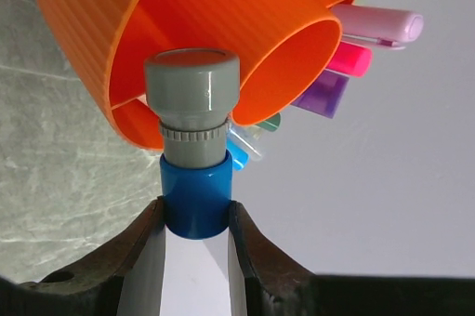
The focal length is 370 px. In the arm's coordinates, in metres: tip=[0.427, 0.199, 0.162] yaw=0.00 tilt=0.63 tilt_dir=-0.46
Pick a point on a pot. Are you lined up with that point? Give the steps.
Pot: at (184, 6)
Going straight down, the gripper lands at: (196, 207)
Gap right in the image ≈ 0.037 m (as if seen from straight overhead; perspective puts the point's pixel left of the landing spot)
Gap up in the image ≈ 0.033 m
Image right, in the arm's axes = (cos(yaw), sin(yaw)) = (cos(0.00), sin(0.00)) = (1.000, 0.000)
Image up, in the arm's axes = (-sin(yaw), cos(yaw)) = (0.000, 1.000)
Move = gap right × image right + gap up × image up = 0.037 × (1.000, 0.000) + 0.033 × (0.000, 1.000) = (0.037, 0.033) m
New position = tip + move = (0.427, 0.199) + (0.037, 0.033) = (0.464, 0.232) m
Length of the move = √(0.037² + 0.033²) = 0.050 m
Lined up (within 0.02 m)? 0.050 ≥ 0.02, so no
